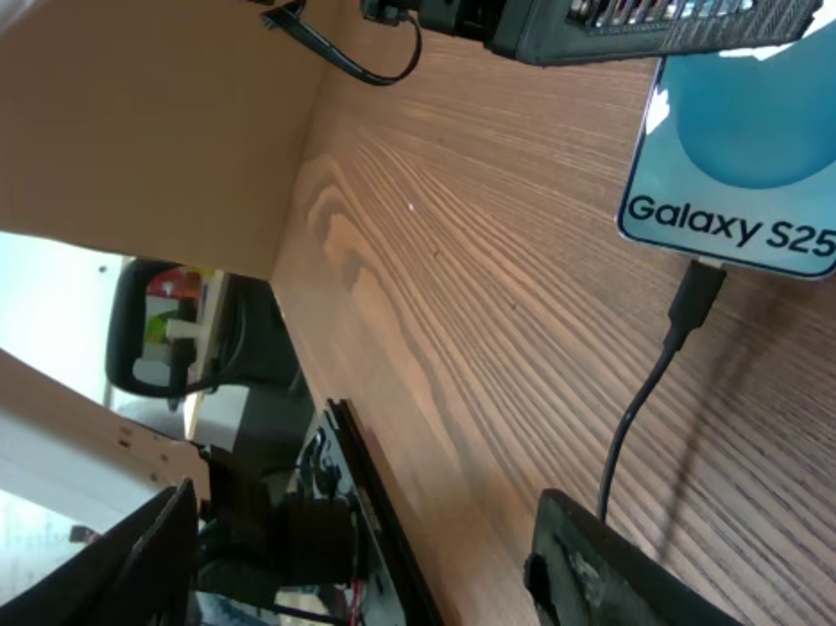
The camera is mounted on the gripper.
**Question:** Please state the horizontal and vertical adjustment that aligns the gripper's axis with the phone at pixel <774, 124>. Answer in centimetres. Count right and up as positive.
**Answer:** (13.4, 4.6)

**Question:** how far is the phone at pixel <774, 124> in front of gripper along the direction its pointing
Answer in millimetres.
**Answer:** 125

